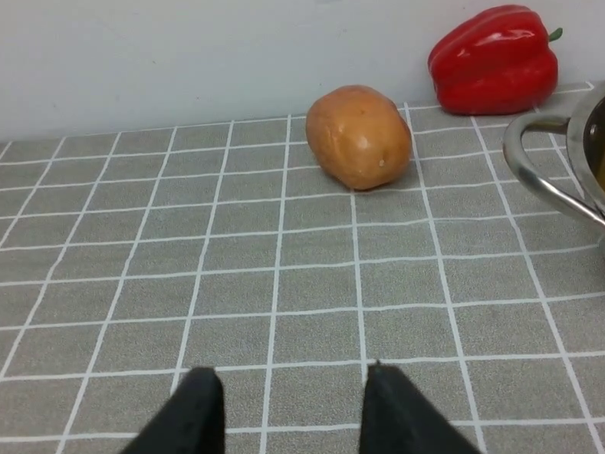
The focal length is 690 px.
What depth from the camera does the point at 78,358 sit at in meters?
0.345

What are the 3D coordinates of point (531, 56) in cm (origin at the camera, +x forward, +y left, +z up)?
(48.7, -15.7, 11.7)

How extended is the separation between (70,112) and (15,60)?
0.178ft

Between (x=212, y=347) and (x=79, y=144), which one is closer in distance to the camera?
(x=212, y=347)

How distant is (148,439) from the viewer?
0.289 ft

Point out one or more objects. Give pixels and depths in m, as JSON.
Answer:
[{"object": "grey tablecloth", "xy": [90, 267], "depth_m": 0.408}]

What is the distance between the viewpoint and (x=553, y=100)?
0.526m

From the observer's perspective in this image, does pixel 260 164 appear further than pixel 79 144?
No

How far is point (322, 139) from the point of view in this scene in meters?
0.443

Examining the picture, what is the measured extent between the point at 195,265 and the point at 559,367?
0.659ft

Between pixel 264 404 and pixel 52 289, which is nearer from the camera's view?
pixel 264 404

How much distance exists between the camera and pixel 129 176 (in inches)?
19.42

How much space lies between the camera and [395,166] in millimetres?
430

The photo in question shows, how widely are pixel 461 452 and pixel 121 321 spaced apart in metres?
0.303

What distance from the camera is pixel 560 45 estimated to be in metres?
0.535

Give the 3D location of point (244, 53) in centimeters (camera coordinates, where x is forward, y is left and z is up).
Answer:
(52.8, 4.4, 13.2)

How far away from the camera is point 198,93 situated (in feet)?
1.796

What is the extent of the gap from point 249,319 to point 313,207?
10.6 centimetres
